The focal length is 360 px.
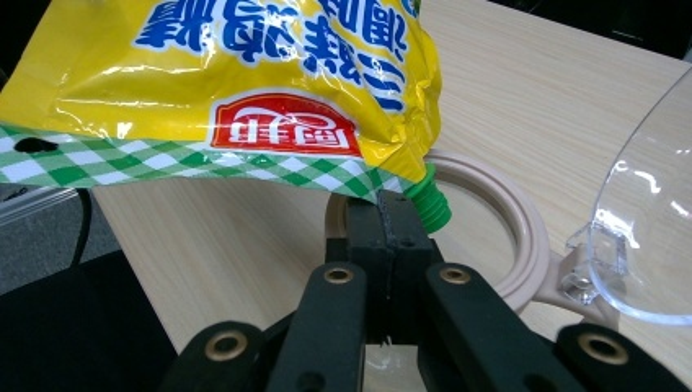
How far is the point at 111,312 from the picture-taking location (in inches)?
11.11

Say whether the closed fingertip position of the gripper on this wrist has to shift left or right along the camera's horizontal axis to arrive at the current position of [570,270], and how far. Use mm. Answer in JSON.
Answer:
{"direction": "right", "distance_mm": 60}

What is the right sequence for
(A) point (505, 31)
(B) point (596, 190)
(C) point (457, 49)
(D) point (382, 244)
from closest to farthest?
(D) point (382, 244) → (B) point (596, 190) → (C) point (457, 49) → (A) point (505, 31)

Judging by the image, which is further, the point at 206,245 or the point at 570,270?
the point at 206,245

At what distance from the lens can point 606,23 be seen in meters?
1.455

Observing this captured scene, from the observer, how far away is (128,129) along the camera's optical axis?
0.292ft

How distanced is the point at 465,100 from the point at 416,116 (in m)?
0.260

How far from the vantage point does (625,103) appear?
35.7 cm

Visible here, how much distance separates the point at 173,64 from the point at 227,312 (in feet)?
0.494

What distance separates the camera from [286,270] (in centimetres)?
22.0

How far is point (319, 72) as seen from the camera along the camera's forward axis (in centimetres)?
9.9

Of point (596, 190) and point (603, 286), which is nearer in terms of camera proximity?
point (603, 286)

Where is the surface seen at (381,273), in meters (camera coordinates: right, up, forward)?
(0.008, -0.017, 0.078)

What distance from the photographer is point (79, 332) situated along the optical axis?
27.1 centimetres

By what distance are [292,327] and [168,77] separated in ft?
0.238

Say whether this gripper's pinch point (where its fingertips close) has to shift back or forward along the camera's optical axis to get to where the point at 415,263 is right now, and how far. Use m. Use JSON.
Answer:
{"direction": "back", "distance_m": 0.035}

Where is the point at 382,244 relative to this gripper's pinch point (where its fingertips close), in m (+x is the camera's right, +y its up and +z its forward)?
(0.000, -0.004, -0.033)

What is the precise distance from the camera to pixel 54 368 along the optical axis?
25.3 centimetres

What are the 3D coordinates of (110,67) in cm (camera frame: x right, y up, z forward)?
(-5.9, 3.2, 8.9)

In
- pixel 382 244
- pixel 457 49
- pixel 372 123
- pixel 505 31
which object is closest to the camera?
pixel 382 244

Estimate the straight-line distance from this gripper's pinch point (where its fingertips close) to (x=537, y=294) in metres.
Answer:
0.059

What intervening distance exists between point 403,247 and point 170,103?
71 millimetres

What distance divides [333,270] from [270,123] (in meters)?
0.045

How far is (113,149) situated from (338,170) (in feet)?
0.182

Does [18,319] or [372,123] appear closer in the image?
[372,123]

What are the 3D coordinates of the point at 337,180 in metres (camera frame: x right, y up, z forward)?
(-0.002, 0.004, 0.094)

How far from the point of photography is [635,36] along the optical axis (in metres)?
1.619
